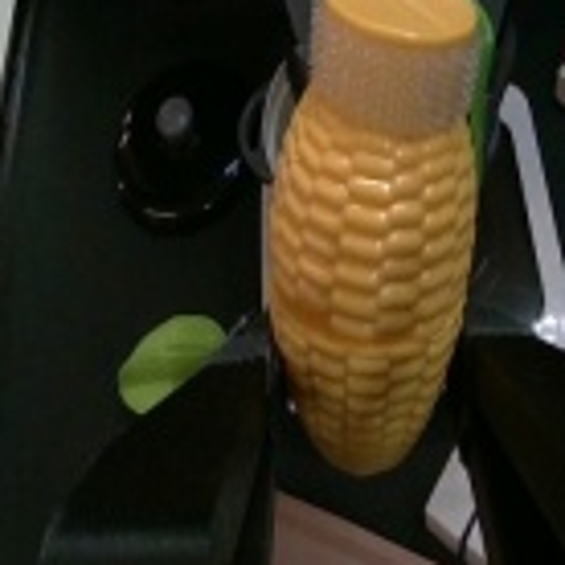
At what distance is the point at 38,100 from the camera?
22.31 inches

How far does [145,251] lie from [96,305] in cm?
4.5

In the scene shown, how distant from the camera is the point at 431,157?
0.10 m

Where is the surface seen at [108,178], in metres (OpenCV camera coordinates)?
(-0.137, -0.062, 0.518)

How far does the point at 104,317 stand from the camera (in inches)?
18.56

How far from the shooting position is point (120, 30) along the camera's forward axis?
580 mm

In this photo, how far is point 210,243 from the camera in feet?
1.56

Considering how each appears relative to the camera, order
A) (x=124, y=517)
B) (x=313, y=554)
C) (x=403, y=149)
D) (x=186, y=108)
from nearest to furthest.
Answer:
(x=124, y=517) < (x=403, y=149) < (x=313, y=554) < (x=186, y=108)

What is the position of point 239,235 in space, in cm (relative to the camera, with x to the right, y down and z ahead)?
(-3.1, -2.6, 47.4)

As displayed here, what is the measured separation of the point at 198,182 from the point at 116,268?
7.7cm

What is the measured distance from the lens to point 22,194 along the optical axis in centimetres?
52.9

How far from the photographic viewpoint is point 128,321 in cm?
46.6

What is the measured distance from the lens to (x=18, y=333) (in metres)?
0.48

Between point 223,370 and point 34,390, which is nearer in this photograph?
point 223,370

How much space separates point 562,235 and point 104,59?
0.40 meters

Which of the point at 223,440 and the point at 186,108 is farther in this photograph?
the point at 186,108

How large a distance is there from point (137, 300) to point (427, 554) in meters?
0.24

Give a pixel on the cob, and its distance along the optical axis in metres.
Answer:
(378, 214), 0.099 metres
